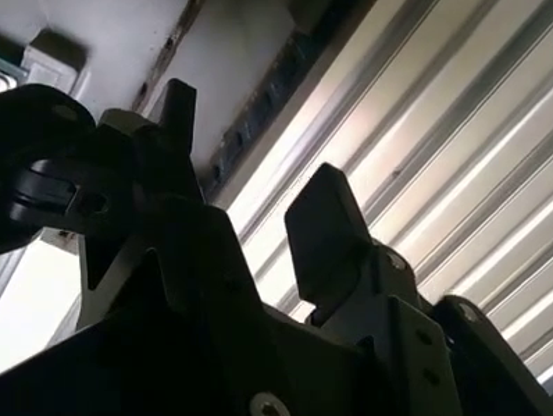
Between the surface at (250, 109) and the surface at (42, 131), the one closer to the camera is the surface at (42, 131).
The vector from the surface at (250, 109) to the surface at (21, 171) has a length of 0.105 m.
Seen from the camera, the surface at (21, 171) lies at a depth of 0.092 m.
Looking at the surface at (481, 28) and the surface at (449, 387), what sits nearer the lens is the surface at (449, 387).
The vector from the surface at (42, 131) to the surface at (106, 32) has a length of 0.090 m.
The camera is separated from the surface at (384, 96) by 0.202 m.
